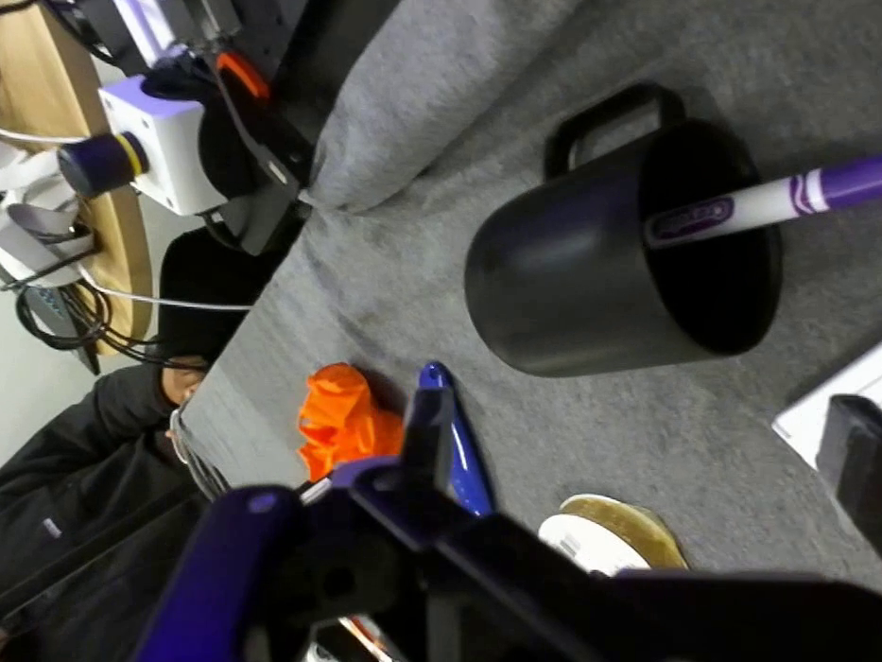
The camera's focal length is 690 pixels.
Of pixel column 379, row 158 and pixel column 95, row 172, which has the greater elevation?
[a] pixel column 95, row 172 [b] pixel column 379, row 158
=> [a] pixel column 95, row 172
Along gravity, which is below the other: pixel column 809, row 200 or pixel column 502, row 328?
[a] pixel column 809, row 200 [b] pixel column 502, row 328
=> [a] pixel column 809, row 200
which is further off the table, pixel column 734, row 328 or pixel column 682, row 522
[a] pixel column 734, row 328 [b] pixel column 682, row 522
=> [a] pixel column 734, row 328
